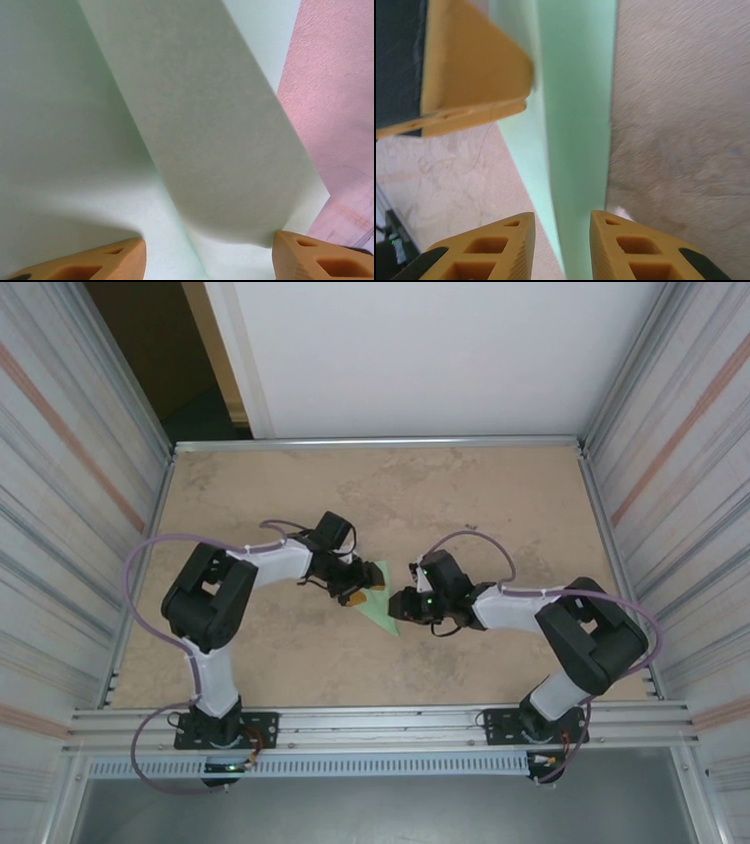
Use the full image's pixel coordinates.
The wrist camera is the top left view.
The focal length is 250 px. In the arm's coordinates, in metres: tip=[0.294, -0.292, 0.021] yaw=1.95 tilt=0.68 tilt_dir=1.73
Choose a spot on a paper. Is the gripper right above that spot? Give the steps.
Paper: pixel (128, 128)
Where the gripper would land: (201, 239)
Offset right in the picture ≈ -0.016 m
Offset up in the picture ≈ 0.049 m
Picture right, in the arm's axes = (cos(yaw), sin(yaw)) = (cos(1.95), sin(1.95)) = (-0.370, 0.929)
Picture up, in the arm's axes = (-sin(yaw), cos(yaw)) = (-0.929, -0.370)
Move = offset right × picture right + offset up × picture up = -0.016 × (-0.370, 0.929) + 0.049 × (-0.929, -0.370) = (-0.040, -0.033) m
Goal = tip + move = (0.294, -0.292) + (-0.040, -0.033) = (0.254, -0.325) m
Distance to move = √((-0.040)² + (-0.033)²) = 0.052 m
Lined up (within 0.02 m)? 0.052 ≥ 0.02, so no
